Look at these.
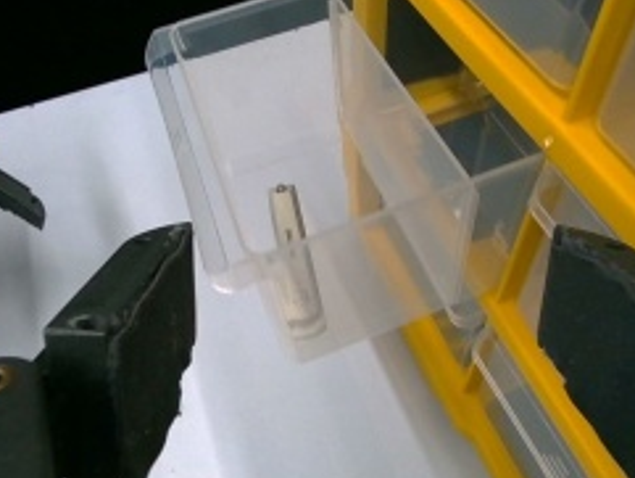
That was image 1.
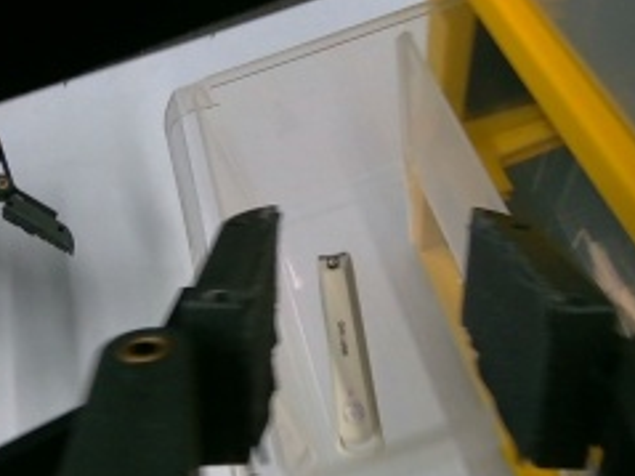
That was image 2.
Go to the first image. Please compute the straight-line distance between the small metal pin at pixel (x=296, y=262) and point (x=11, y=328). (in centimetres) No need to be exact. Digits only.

29

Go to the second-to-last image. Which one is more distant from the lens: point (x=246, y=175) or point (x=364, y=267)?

point (x=246, y=175)

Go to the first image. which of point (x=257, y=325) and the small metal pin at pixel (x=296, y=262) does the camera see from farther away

point (x=257, y=325)

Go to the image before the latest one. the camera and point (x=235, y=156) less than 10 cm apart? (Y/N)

N

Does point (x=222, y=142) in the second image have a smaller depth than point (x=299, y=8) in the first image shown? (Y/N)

Y

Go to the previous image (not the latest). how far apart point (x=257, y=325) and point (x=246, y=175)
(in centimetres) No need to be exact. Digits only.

11

